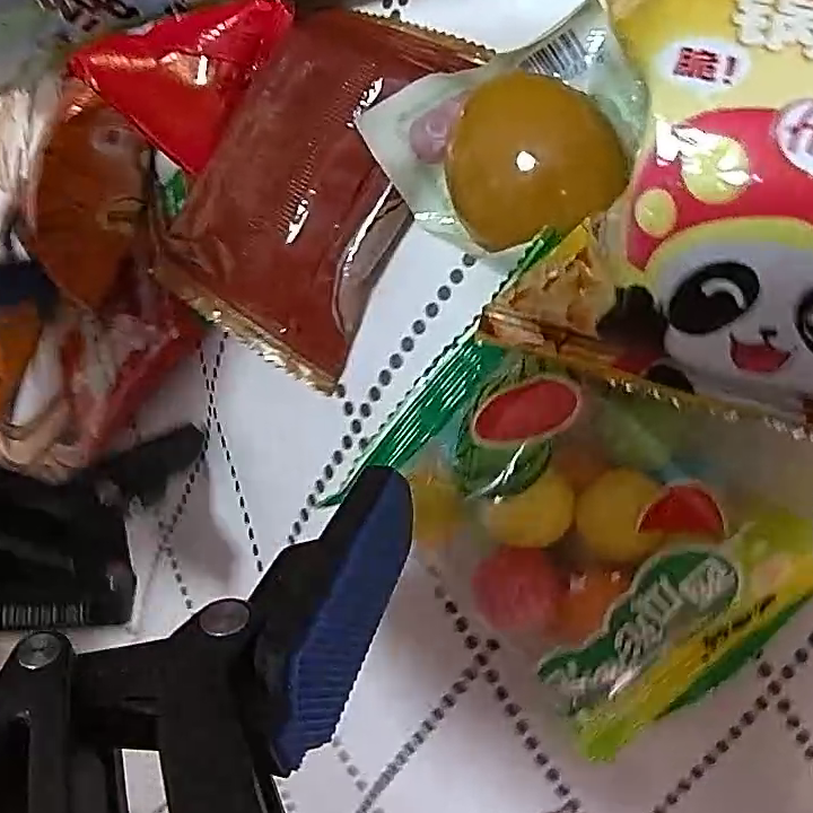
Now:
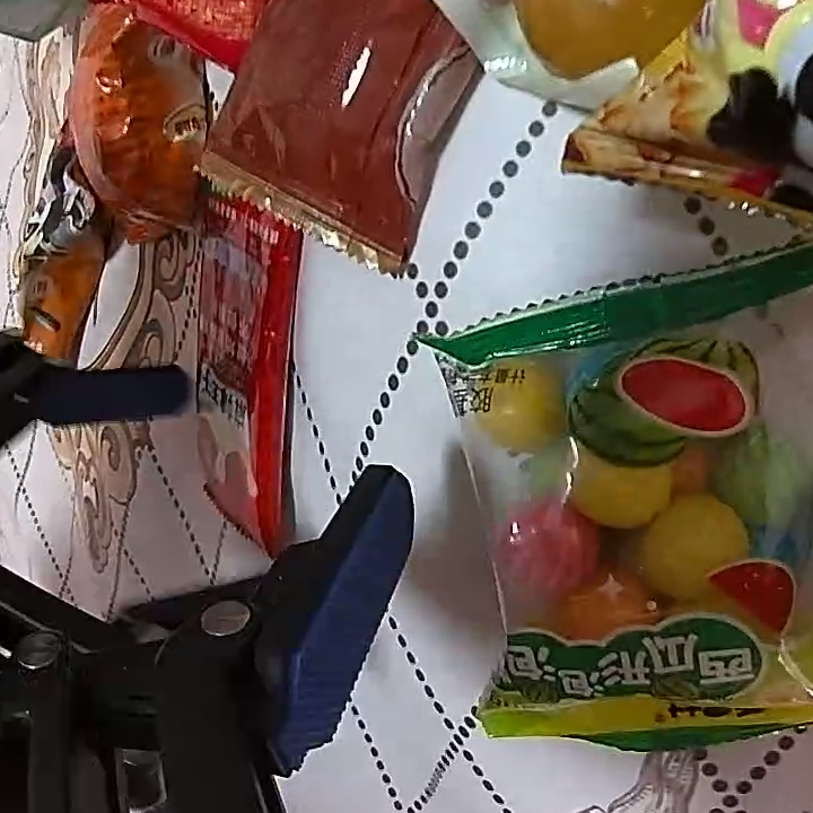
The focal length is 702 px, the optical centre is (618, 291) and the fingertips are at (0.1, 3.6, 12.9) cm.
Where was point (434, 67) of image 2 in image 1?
[371, 214]
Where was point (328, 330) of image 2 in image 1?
[261, 434]
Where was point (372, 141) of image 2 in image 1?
[313, 275]
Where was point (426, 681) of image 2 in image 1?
[342, 746]
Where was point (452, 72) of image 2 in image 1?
[386, 219]
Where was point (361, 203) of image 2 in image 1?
[300, 328]
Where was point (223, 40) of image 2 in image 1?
[179, 144]
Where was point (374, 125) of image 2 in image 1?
[316, 261]
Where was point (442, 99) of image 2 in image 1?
[376, 242]
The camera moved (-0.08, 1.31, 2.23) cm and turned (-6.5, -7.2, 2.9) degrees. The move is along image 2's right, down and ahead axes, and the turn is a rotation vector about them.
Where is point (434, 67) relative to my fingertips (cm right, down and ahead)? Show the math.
In image 1: (371, 214)
Lens distortion: too large to triangulate
Estimated depth ≈ 13.9 cm
Right of the camera ≈ -3.9 cm
Down from the camera ≈ -4.7 cm
Offset = (right, down, depth) - fingertips = (-3.9, -4.7, 13.9) - (0.1, 3.6, 12.9) = (-4.0, -8.3, 1.0) cm
Would the fingertips close on that exact spot? no
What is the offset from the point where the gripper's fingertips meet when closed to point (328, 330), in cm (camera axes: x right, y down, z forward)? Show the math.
In image 1: (261, 434)
Lens distortion: too large to triangulate
Estimated depth ≈ 16.5 cm
Right of the camera ≈ -7.3 cm
Down from the camera ≈ 1.0 cm
Offset = (right, down, depth) - fingertips = (-7.3, 1.0, 16.5) - (0.1, 3.6, 12.9) = (-7.4, -2.6, 3.6) cm
Would the fingertips close on that exact spot? no
